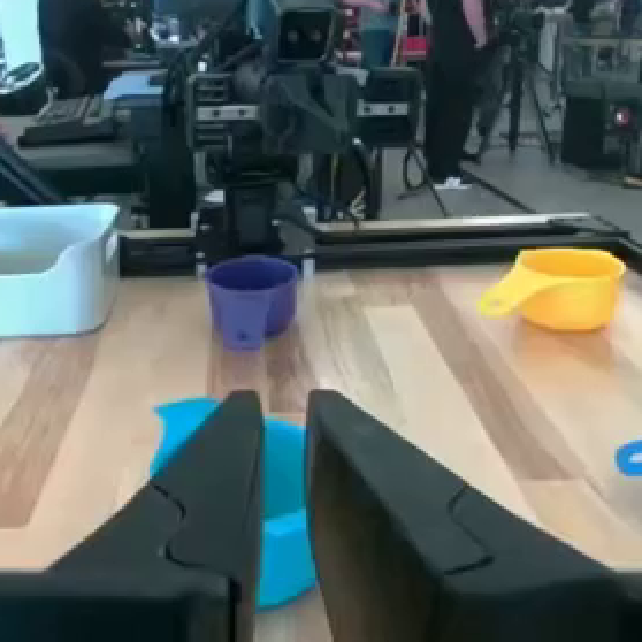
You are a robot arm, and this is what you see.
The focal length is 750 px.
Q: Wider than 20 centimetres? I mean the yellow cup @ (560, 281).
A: nope
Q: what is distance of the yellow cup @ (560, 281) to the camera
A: 0.575 metres
